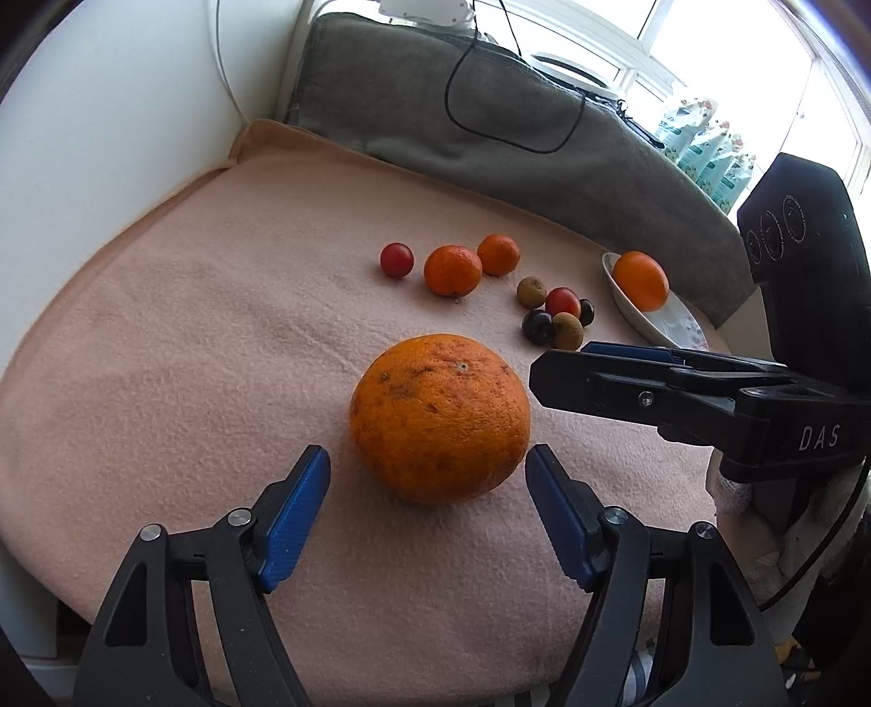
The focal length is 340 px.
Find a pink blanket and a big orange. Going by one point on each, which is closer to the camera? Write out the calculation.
Pink blanket: at (191, 348), depth ≈ 13.6 cm
Big orange: at (440, 417), depth ≈ 10.5 cm
Compare the depths: 10.5 < 13.6
Closer: big orange
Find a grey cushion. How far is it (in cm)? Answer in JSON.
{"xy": [490, 120], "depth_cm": 30.3}
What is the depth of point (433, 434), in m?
0.103
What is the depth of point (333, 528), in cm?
11.2
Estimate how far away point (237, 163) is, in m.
0.275
